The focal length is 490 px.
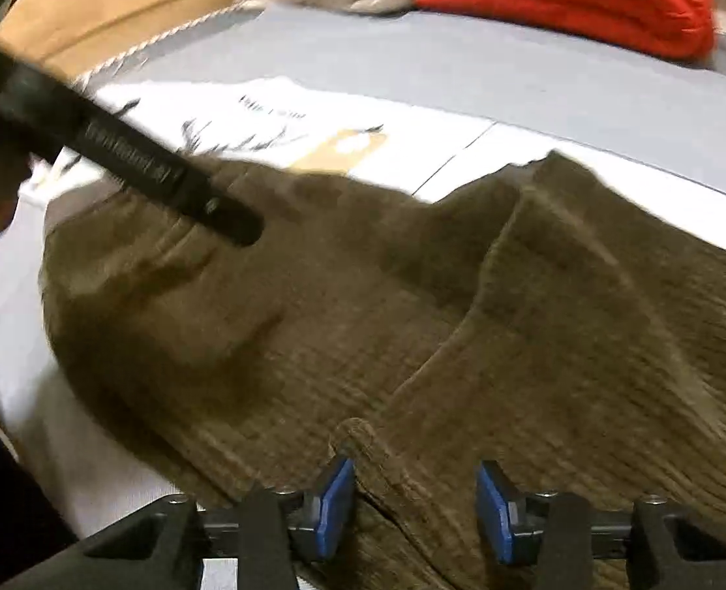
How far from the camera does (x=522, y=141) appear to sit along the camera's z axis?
0.41 meters

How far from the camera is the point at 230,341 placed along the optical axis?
9.57 inches

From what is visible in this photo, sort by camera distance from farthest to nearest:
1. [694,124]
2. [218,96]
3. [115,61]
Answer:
[115,61] → [218,96] → [694,124]

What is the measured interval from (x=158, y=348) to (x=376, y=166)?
0.755ft

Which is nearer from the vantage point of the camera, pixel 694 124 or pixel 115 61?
pixel 694 124

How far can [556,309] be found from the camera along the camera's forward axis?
0.648ft

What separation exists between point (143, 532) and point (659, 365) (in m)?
0.18

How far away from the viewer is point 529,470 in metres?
0.15

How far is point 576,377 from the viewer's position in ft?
0.59

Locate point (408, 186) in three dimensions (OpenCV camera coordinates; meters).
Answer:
(0.033, -0.082, 0.361)

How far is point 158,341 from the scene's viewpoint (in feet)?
0.82

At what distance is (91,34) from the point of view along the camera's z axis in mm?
868

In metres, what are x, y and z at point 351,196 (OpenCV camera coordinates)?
(-0.008, -0.061, 0.296)

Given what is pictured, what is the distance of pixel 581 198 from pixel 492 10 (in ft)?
2.44

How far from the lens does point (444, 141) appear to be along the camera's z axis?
1.359ft

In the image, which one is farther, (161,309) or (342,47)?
(342,47)

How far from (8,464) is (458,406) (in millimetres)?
245

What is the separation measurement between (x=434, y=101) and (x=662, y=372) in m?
0.41

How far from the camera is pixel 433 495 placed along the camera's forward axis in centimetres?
14.6

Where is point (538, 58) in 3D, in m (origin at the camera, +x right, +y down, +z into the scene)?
(0.236, -0.345, 0.603)

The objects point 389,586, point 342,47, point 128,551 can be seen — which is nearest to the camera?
point 128,551

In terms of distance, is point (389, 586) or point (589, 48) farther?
point (589, 48)

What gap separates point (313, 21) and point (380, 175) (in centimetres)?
71.0
